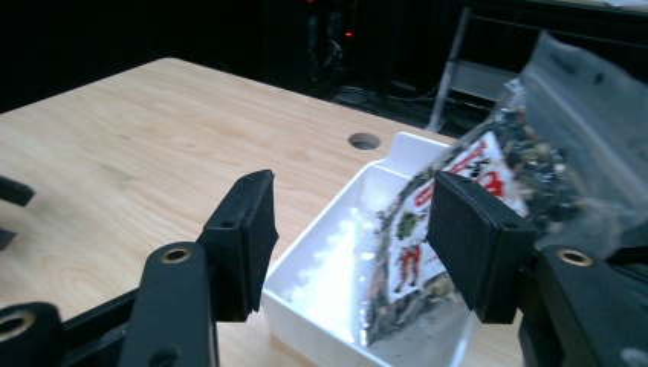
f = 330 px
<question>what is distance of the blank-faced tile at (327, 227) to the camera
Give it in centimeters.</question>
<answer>no blank-faced tile in view</answer>
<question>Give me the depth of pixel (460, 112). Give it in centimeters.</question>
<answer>185.1</answer>
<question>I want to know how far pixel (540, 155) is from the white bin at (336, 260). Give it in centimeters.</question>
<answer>20.4</answer>
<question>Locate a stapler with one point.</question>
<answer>not in the image</answer>
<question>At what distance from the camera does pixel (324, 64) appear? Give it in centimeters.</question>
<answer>189.1</answer>
